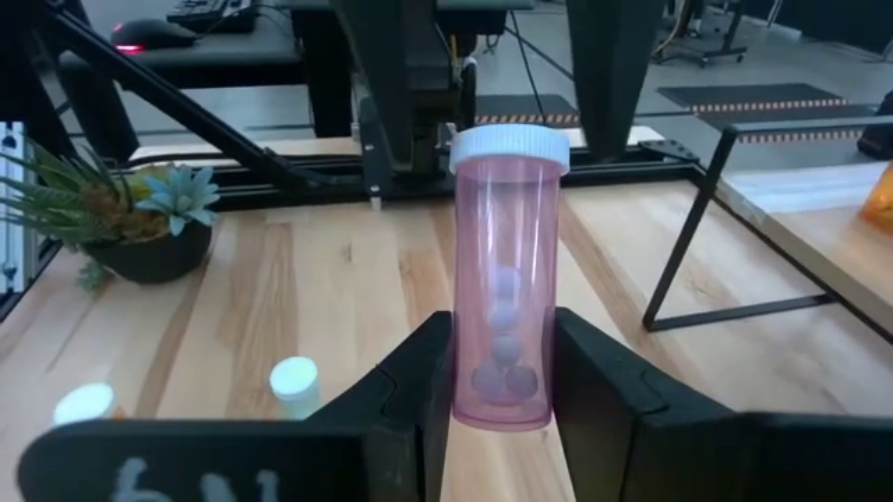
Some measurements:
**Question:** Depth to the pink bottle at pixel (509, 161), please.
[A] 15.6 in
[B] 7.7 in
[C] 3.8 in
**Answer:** C

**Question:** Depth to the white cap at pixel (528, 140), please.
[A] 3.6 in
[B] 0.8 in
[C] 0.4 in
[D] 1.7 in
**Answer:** A

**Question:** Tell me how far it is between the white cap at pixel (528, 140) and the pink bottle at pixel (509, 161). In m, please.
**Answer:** 0.007 m.

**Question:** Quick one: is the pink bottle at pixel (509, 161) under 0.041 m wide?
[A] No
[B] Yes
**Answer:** B

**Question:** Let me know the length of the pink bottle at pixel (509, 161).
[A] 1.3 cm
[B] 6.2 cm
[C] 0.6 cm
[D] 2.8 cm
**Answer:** B

